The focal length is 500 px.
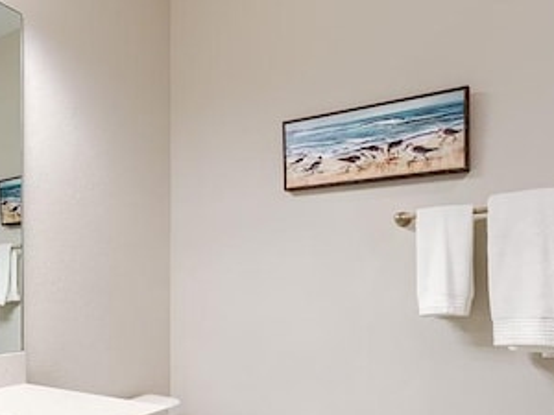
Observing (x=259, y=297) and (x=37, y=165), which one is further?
(x=259, y=297)

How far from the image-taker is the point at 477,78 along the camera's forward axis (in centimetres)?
173

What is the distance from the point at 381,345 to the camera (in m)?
1.73

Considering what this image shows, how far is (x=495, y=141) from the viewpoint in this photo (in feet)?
5.55

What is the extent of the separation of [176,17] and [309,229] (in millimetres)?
1154

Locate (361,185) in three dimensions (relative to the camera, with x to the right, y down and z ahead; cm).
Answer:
(28, -7, 183)

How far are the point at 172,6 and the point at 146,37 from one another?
10.0 inches

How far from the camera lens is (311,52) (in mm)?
1991

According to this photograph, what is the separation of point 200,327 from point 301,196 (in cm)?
69

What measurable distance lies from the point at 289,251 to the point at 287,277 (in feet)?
0.32

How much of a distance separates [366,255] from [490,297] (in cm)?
41

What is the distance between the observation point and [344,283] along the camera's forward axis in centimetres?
181

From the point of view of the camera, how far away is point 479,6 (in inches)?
69.5

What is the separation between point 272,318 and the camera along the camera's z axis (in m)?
1.91

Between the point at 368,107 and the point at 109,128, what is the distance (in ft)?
3.08

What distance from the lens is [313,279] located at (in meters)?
1.86

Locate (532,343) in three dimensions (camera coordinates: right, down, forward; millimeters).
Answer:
(665, 372, 1423)

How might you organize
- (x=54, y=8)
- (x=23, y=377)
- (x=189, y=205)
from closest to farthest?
1. (x=23, y=377)
2. (x=54, y=8)
3. (x=189, y=205)

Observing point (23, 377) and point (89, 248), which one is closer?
point (23, 377)

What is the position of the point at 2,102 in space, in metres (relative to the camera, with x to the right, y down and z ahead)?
(-0.86, -0.33, 1.50)

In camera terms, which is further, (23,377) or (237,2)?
(237,2)

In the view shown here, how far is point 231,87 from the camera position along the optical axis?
6.95 ft

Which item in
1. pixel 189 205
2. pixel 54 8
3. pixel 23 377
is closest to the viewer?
pixel 23 377
